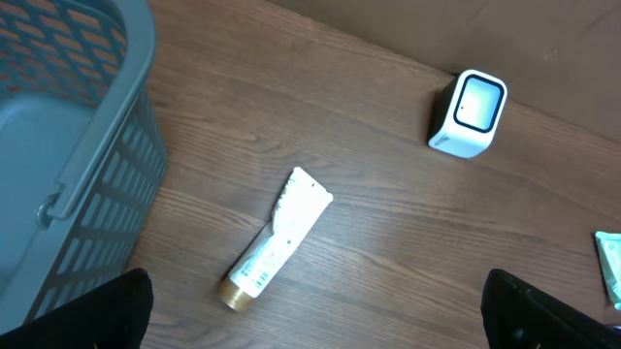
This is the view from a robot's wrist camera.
the tube located at <305, 199> depth along approach from the fingertips:
13 inches
distance, fingertips to the grey basket located at <82, 148>:
7 inches
the tube located at <305, 199> left-right relation to gripper:
left
